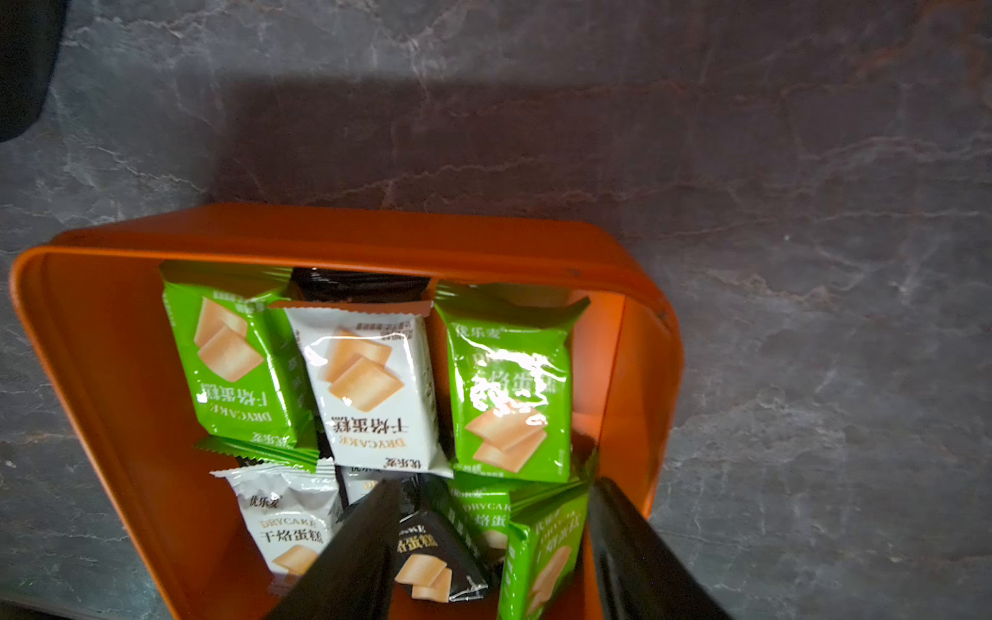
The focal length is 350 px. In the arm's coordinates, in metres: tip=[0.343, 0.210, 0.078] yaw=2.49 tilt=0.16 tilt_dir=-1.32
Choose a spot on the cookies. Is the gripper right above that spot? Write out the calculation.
Cookies: at (371, 375)
Spot straight below the gripper: (503, 417)
Offset right in the picture ~ -0.049 m
Offset up in the picture ~ 0.013 m
Picture right, in the arm's axes = (cos(yaw), sin(yaw)) = (cos(2.49), sin(2.49)) = (-0.795, 0.606)
Picture up, in the arm's axes = (-sin(yaw), cos(yaw)) = (-0.606, -0.795)
Move = offset right * picture right + offset up * picture up = -0.049 * (-0.795, 0.606) + 0.013 * (-0.606, -0.795) = (0.031, -0.040) m
New position = tip + move = (0.343, 0.210) + (0.031, -0.040) = (0.374, 0.170) m
Length of the move = sqrt(0.031**2 + (-0.040)**2) = 0.051 m
Lined up (within 0.02 m)? 0.051 >= 0.02, so no
